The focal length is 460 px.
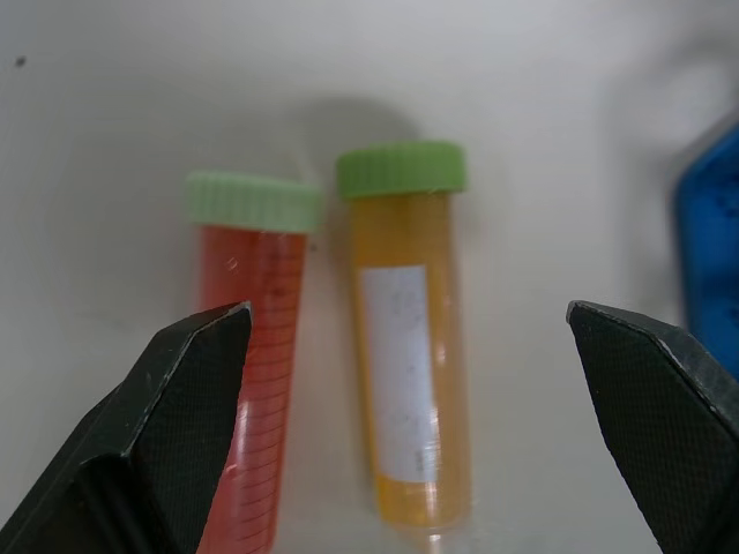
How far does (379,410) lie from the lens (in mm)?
128

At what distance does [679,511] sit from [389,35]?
133 mm

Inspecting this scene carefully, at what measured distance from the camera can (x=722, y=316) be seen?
143 millimetres

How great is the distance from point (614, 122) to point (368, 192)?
8.6 centimetres

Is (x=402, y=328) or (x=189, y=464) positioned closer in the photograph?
(x=189, y=464)

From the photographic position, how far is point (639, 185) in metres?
0.145

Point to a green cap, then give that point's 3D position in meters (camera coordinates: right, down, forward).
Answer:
(402, 170), at (0.009, -0.027, 0.115)

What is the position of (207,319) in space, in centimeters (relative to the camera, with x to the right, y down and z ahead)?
(-2.9, 0.7, 8.3)

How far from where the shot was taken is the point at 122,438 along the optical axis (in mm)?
57

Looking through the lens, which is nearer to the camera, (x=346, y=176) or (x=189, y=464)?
(x=189, y=464)

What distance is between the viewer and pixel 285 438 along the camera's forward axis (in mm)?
136

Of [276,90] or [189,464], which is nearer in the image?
[189,464]

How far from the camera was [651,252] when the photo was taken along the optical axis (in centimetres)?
14.7

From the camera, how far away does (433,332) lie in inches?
4.83

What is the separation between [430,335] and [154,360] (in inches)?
2.87

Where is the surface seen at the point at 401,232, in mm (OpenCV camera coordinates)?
(9, -12, 118)

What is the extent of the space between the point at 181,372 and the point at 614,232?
5.34 inches

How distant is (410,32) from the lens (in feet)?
0.442

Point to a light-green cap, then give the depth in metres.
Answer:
(254, 203), 0.114 metres
